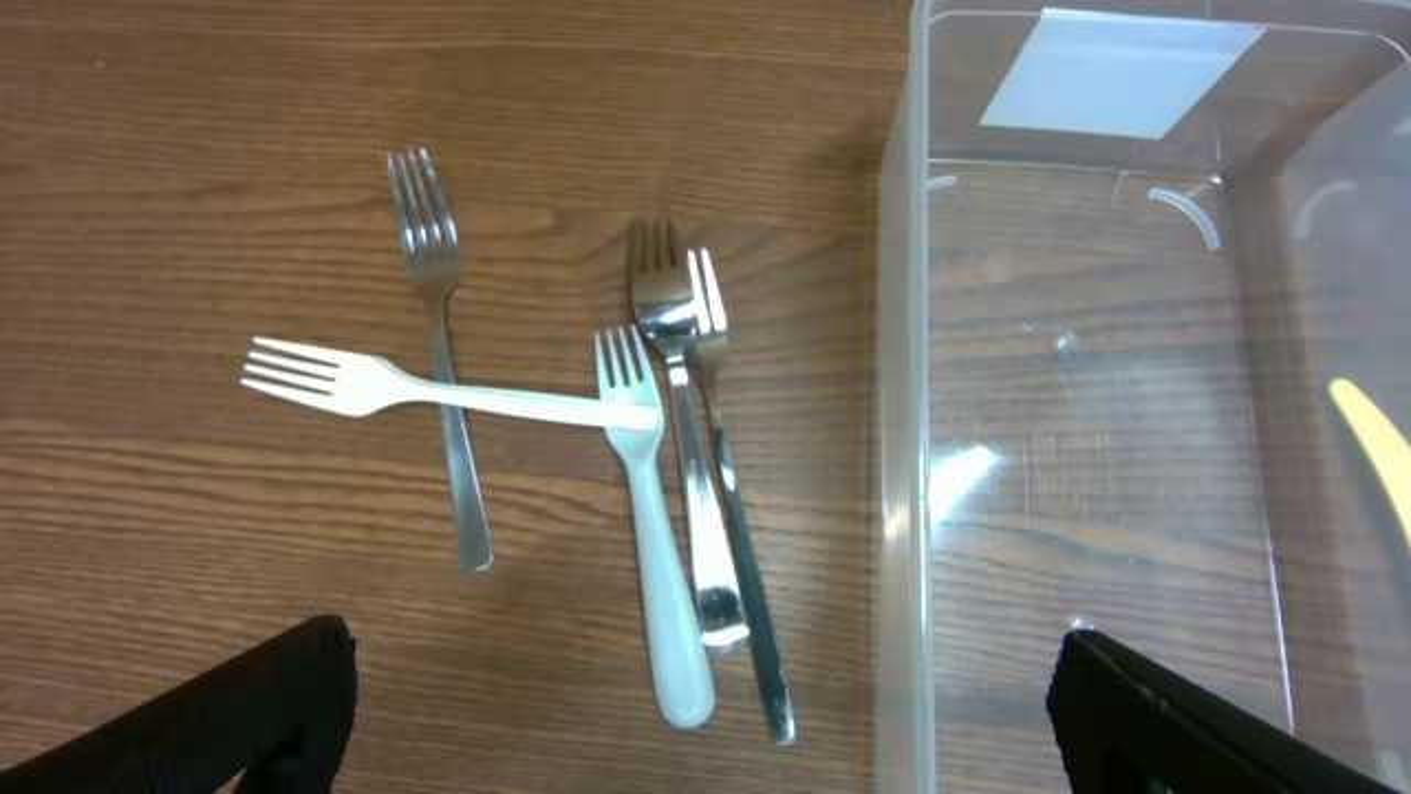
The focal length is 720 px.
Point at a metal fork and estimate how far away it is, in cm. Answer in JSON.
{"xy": [664, 301], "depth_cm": 30.8}
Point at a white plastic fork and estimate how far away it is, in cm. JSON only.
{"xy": [340, 382], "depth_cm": 30.5}
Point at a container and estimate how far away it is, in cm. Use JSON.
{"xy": [1143, 195], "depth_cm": 33.1}
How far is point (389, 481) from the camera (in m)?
0.299
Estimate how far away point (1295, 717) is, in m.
0.278
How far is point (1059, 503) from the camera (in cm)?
29.7
